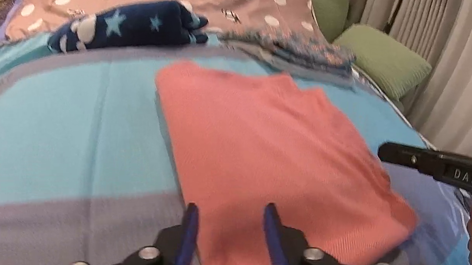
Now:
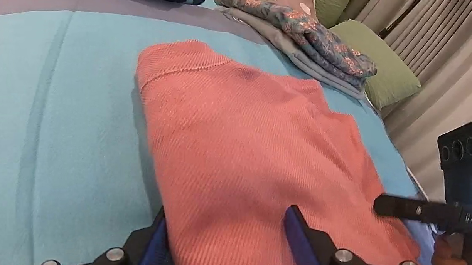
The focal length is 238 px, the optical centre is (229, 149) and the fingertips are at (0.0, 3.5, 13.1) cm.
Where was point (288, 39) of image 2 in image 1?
[267, 51]
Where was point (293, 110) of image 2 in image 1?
[264, 96]
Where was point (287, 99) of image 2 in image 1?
[257, 89]
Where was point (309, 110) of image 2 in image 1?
[278, 93]
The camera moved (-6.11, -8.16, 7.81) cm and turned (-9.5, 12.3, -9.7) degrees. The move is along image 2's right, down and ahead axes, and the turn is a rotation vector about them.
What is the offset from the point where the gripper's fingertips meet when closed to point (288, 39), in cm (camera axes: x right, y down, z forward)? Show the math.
In image 1: (267, 51)
Lens distortion: large, but it mostly cancels out here
Without the rotation = (267, 51) rotated by (9.5, -12.3, 9.7) degrees = (237, 8)
Parallax in x = 237 - 288 = -51 px
Pixels from centre = 237 - 229 = 8 px
Depth = (focal length × move right - pixels from centre × move ahead) / parallax = (238 × (-6.11) - 8 × 7.81) / (-51) = (-1454.18 - 62.48) / (-51) = -1516.66 / (-51) = 29.7 cm
Right of the camera ≈ 8.2 cm
Down from the camera ≈ -15.3 cm
From the fingertips = (right, down, depth) - fingertips = (8.2, -15.3, 29.7) - (0.0, 3.5, 13.1) = (8.2, -18.8, 16.6) cm
Would closing now pinch that exact spot? no
